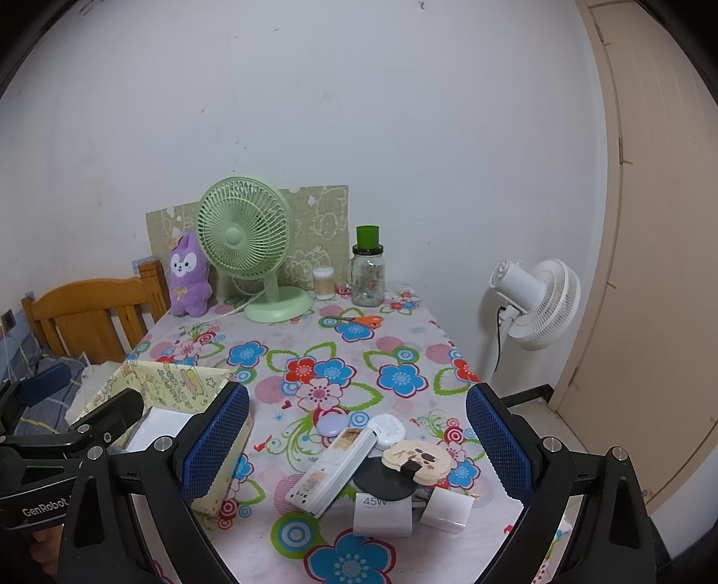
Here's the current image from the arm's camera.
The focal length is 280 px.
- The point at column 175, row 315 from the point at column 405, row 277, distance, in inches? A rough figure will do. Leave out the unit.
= 26
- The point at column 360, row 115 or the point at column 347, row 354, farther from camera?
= point at column 360, row 115
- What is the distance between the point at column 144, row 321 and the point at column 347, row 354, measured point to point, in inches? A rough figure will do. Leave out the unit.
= 29
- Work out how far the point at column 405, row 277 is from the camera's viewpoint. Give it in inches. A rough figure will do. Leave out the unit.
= 32
